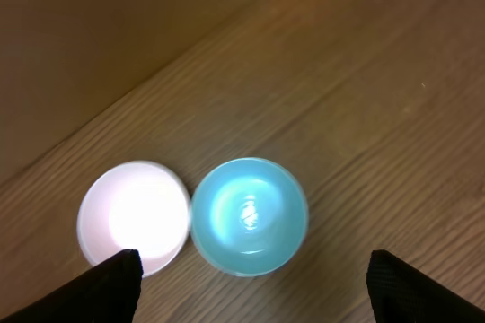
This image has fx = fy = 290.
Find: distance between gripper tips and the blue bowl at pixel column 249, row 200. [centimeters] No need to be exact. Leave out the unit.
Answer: 25
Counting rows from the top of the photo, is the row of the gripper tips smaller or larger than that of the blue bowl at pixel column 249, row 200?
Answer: larger
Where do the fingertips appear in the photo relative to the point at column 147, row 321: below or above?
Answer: above
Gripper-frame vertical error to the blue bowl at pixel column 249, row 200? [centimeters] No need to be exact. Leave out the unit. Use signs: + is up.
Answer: -12
